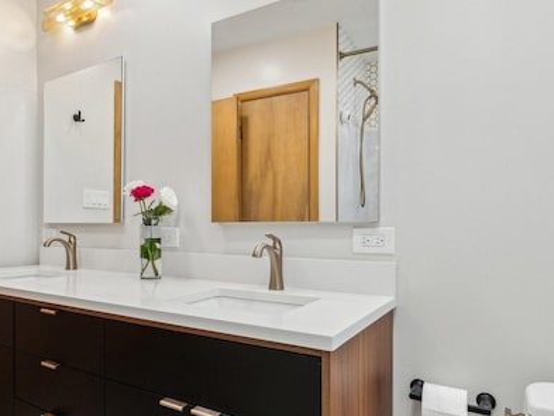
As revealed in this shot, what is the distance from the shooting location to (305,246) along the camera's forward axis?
1.58 m

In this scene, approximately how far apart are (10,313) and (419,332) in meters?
1.37

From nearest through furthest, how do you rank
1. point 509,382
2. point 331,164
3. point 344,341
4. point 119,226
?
point 344,341, point 509,382, point 331,164, point 119,226

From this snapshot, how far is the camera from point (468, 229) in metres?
1.35

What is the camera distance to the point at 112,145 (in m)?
2.05

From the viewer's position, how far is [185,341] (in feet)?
3.55

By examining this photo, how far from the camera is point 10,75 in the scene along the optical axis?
2232mm

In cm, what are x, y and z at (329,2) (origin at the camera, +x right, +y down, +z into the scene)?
(16, -69, 158)

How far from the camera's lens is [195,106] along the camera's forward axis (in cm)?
183

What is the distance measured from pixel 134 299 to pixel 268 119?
0.81 m

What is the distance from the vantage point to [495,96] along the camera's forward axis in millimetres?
1333

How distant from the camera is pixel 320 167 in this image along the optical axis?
1568mm

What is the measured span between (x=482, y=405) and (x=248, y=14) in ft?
4.91

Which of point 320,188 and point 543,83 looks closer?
point 543,83

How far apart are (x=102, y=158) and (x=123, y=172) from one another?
15 centimetres

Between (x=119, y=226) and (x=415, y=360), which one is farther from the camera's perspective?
(x=119, y=226)

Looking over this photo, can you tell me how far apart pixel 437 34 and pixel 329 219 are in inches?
24.8

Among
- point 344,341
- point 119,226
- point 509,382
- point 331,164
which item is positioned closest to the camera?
point 344,341

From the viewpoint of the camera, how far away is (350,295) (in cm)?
144

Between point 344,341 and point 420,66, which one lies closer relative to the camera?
point 344,341

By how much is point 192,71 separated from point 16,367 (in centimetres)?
132

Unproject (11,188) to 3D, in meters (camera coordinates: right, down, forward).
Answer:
(-1.40, -0.11, 2.21)

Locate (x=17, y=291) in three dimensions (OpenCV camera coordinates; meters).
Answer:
(-0.90, 0.29, 1.43)
